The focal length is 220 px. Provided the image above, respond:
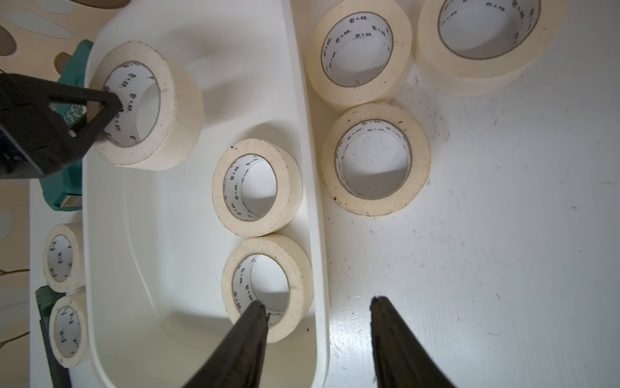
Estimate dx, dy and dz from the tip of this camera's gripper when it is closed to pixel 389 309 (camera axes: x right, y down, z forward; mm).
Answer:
(29, -7, -11)

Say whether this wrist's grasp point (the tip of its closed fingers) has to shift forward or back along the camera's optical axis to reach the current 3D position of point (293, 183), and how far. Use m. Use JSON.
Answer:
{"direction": "forward", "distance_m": 0.169}

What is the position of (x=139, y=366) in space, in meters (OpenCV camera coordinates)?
(-0.226, 0.214, 0.283)

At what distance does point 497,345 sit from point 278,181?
0.28 m

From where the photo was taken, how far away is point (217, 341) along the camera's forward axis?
318 mm

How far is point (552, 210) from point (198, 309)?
1.484ft

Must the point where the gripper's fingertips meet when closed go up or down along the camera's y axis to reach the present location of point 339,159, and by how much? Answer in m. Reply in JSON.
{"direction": "up", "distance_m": 0.085}

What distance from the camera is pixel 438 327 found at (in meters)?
0.23

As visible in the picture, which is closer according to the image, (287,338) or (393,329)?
(393,329)

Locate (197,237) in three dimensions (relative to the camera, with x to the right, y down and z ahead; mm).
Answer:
(-180, 68, 340)

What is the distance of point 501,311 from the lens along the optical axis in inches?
8.59

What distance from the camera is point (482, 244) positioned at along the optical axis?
0.23 meters

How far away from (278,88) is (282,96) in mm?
12

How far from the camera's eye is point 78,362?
1.200 ft

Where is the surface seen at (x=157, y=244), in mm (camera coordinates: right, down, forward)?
(-261, 85, 364)

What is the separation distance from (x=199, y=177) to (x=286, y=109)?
0.568 ft

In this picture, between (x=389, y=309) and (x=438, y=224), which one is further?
(x=438, y=224)

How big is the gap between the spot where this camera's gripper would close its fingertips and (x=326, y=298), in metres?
0.10

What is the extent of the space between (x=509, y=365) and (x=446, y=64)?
285 millimetres

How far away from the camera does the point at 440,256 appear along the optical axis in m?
0.24

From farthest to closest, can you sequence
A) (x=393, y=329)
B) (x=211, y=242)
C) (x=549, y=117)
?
(x=211, y=242), (x=549, y=117), (x=393, y=329)

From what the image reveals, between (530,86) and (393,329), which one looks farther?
(530,86)

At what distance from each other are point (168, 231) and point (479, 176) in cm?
44.3

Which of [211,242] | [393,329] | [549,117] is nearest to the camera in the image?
[393,329]

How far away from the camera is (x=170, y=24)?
298 millimetres

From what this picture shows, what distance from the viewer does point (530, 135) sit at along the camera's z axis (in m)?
0.22

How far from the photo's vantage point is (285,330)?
24.7 centimetres
